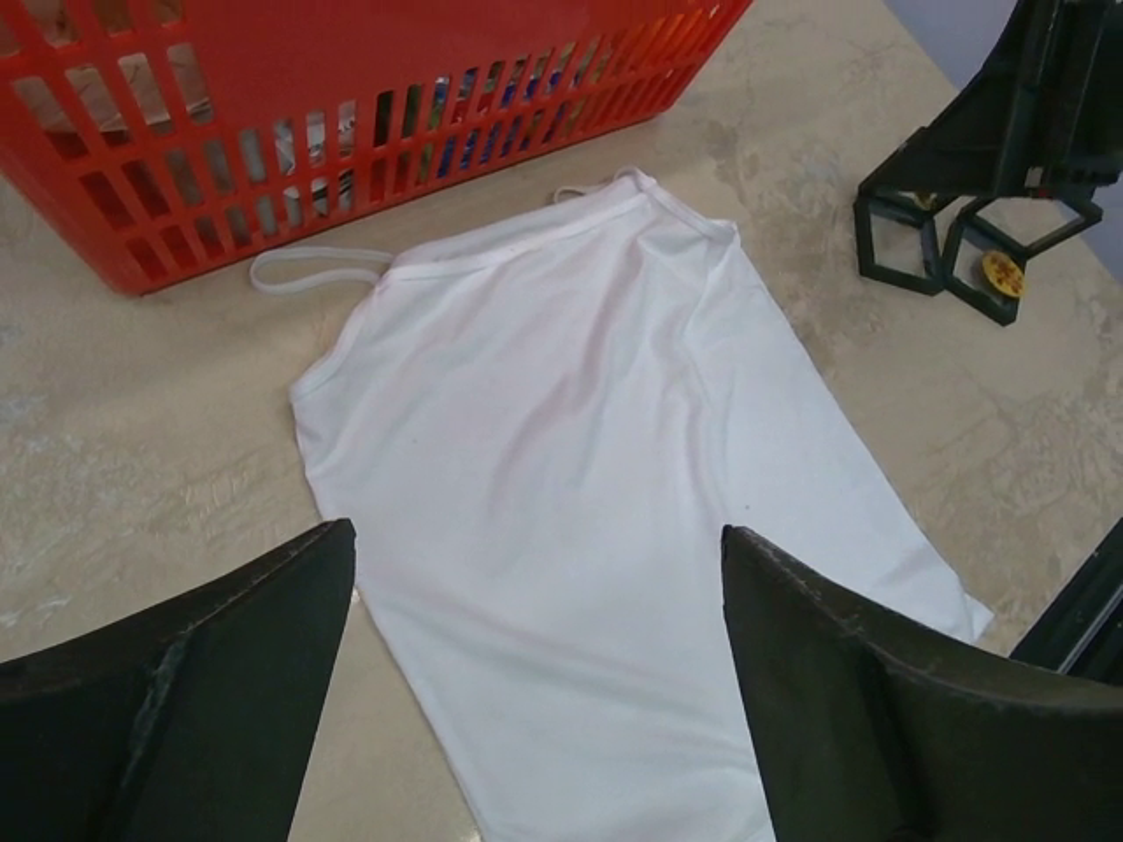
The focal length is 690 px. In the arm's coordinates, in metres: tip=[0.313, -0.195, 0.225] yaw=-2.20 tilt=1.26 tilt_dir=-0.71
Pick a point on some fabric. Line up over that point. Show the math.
Fabric: pixel (571, 386)
Spot straight below the gripper: (438, 640)
Offset right in the image ≈ 0.064 m
Offset up in the image ≈ 0.143 m
Image right, in the arm's axes = (cos(yaw), sin(yaw)) = (cos(-2.20), sin(-2.20)) = (-0.589, -0.808)
Image up, in the arm's axes = (-sin(yaw), cos(yaw)) = (0.808, -0.589)
Move = offset right * image right + offset up * image up = 0.064 * (-0.589, -0.808) + 0.143 * (0.808, -0.589) = (0.078, -0.136) m
Goal = tip + move = (0.313, -0.195) + (0.078, -0.136) = (0.391, -0.331) m
Distance to move = sqrt(0.078^2 + (-0.136)^2) = 0.157 m
Lined up before the move (within 0.02 m)? 0.157 >= 0.02, so no
